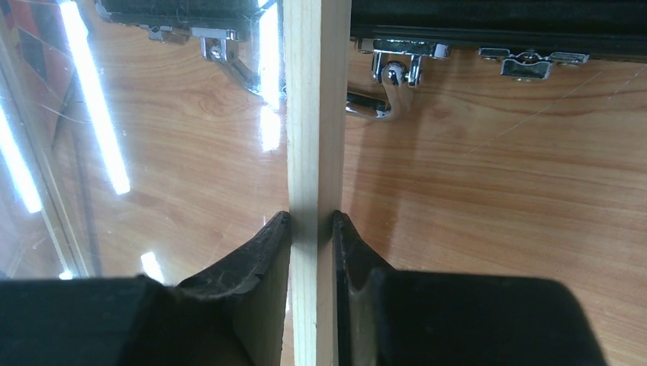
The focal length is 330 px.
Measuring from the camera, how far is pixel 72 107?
12.60 inches

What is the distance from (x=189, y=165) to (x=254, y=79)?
10.1 cm

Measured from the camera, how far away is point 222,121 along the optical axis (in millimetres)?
220

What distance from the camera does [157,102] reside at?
0.251m

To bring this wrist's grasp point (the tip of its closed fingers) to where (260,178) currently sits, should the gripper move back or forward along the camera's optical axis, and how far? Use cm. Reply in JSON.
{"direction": "forward", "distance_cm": 6.5}

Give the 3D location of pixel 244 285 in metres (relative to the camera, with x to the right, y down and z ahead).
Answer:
(-0.016, 0.022, 0.070)

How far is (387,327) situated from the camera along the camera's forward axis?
0.100 ft

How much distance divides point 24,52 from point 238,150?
298 millimetres

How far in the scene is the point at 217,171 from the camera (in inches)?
9.22

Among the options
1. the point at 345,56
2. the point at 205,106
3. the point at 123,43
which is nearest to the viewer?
the point at 345,56

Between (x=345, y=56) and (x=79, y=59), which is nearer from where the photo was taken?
(x=345, y=56)

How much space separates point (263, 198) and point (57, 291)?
184 millimetres

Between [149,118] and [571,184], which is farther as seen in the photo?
[149,118]

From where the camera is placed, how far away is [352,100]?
160mm

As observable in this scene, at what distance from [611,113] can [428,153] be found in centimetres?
6.7

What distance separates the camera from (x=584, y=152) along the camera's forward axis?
125 mm

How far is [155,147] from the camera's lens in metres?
0.266

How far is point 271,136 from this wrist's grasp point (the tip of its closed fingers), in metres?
0.073

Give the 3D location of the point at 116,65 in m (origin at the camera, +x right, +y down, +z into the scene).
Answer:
(-0.168, -0.095, 0.266)

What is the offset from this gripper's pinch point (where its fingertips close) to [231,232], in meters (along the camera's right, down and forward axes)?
(-0.060, 0.020, 0.094)

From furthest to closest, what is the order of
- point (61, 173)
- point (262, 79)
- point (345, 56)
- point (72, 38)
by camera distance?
point (61, 173), point (72, 38), point (262, 79), point (345, 56)

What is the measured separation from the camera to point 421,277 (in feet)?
0.111

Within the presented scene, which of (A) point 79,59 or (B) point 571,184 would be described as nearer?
(B) point 571,184

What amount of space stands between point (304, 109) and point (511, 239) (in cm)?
10.9

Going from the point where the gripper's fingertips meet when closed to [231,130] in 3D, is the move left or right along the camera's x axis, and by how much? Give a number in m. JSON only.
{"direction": "left", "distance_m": 0.053}

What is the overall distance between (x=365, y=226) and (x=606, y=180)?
0.106 meters

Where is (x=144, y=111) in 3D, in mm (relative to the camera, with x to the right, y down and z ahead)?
(-142, -56, 262)
